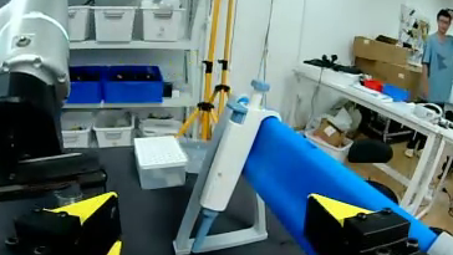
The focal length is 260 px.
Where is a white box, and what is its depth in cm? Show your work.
Position in the image: (161, 157)
Opposite edges: (137, 164), (186, 160)
Size in pixels = √((186 - 137)² + (164 - 160)²) = 49 px
True size ≈ 10.6 cm
Distance = focal length × true size / size in pixels = 260 × 10.6 / 49 = 56.2 cm
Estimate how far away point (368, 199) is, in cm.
13.5
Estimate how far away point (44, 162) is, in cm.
17.5
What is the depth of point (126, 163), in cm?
63.3
